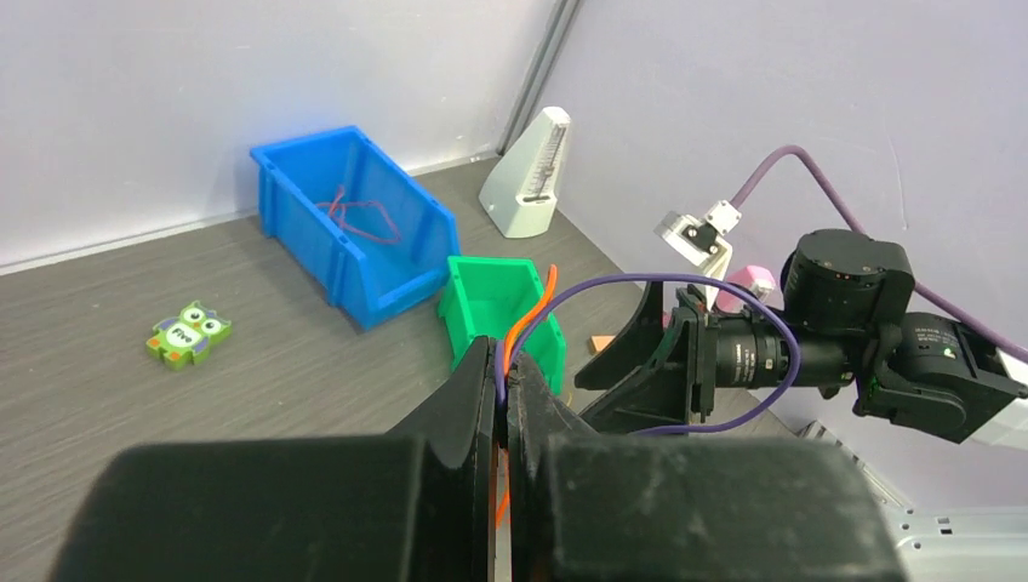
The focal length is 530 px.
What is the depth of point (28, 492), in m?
0.42
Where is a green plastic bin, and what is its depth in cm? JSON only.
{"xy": [493, 285], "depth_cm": 72.0}
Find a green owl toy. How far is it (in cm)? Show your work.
Location: (190, 332)
Edges: (162, 359), (211, 310)
Size in the image = √((211 - 162)² + (359 - 310)²) = 69 px
Actual size ≈ 6.8 cm
Depth = focal length · actual size / size in the image = 530 · 6.8 / 69 = 52.2 cm
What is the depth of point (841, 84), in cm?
65.3
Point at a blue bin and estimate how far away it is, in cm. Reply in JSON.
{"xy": [352, 266], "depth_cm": 57.4}
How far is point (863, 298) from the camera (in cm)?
33.8
